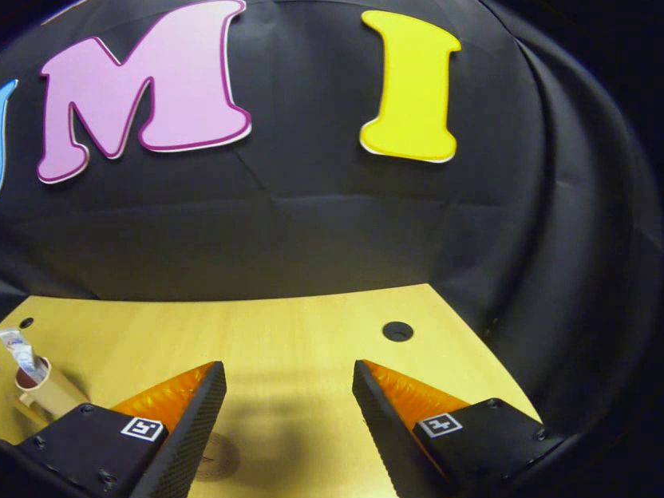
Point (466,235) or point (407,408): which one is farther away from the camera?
point (466,235)
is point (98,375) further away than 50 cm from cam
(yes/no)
no
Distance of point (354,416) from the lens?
23.9 cm
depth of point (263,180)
32.8 cm
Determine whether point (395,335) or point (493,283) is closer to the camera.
point (395,335)
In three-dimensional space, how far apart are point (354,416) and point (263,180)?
35.9 cm
